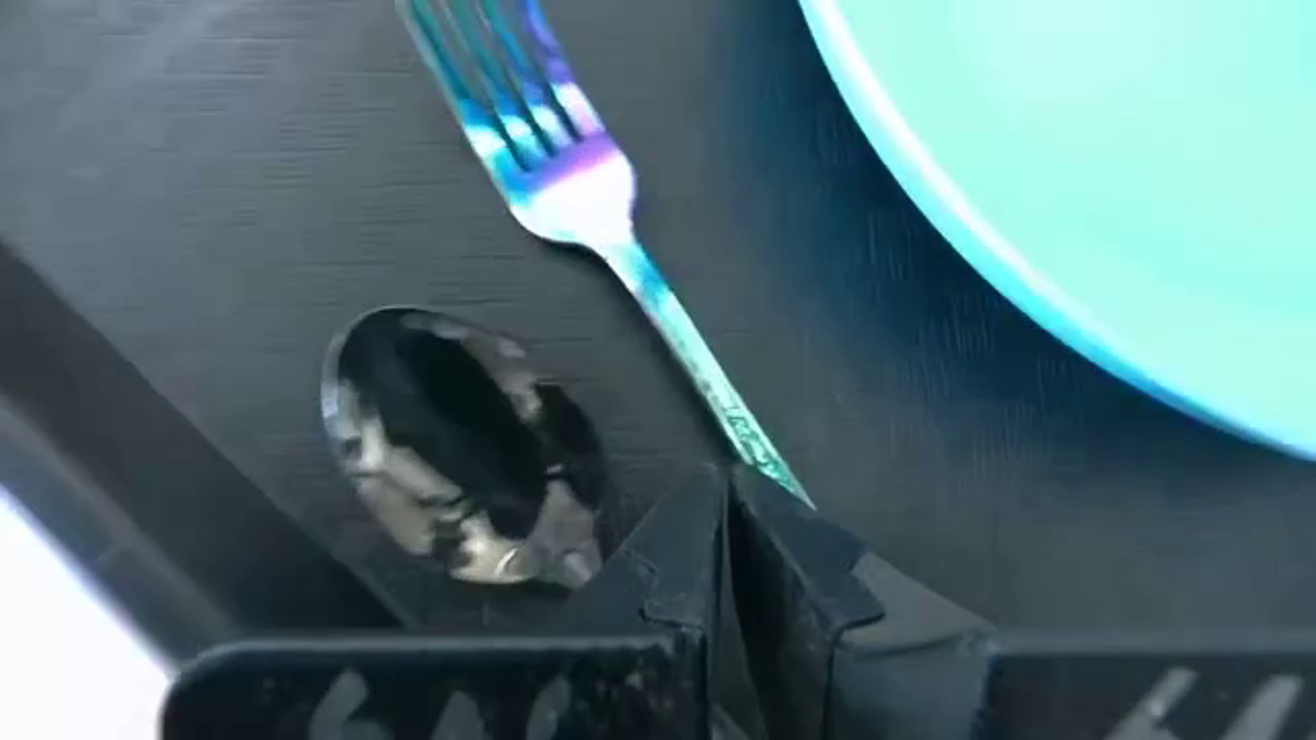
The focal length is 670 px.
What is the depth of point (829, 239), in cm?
14.2
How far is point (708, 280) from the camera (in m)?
0.138
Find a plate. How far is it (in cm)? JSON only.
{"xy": [1090, 130], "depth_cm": 13.9}
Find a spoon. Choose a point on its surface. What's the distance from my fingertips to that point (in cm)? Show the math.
Where the fingertips would meet: at (725, 493), depth ~ 11.0 cm
Spoon: at (463, 442), depth ~ 12.5 cm
Forward = object depth - fingertip depth = 12.5 - 11.0 = 1.5 cm
Right of the fingertips ~ -4.8 cm
Down from the fingertips ~ -0.7 cm
Straight-line distance = sqrt(forward**2 + right**2 + down**2) = sqrt(1.5**2 + (-4.8)**2 + (-0.7)**2) = 5.1 cm
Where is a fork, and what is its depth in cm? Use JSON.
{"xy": [550, 155], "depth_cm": 13.2}
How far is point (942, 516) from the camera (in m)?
0.134
